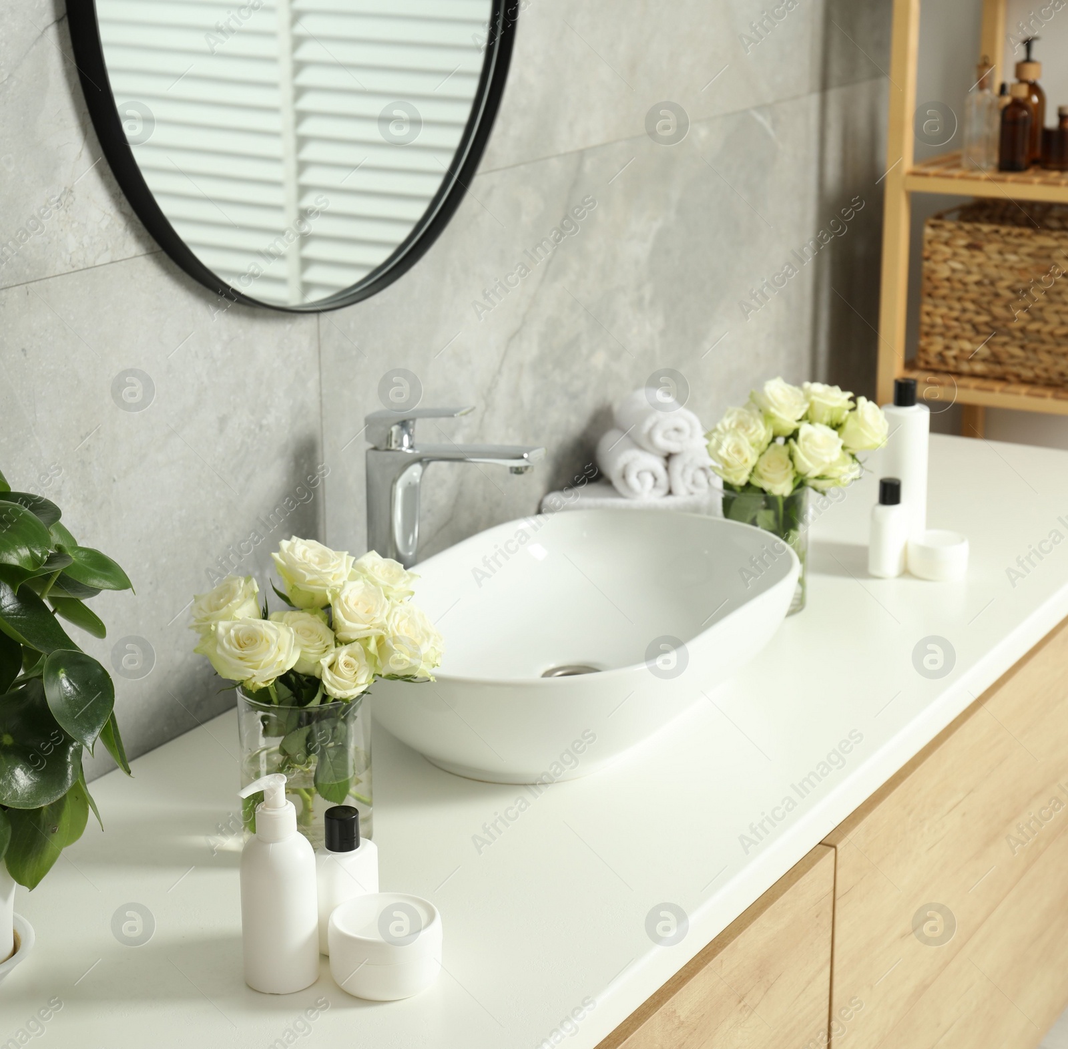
the clear glass bottle at x=982, y=121 width across - 5cm.
the tall white bottle at x=279, y=897 est. width - 5cm.
distance from camera to the white rose bouquet at x=314, y=664 - 166cm.
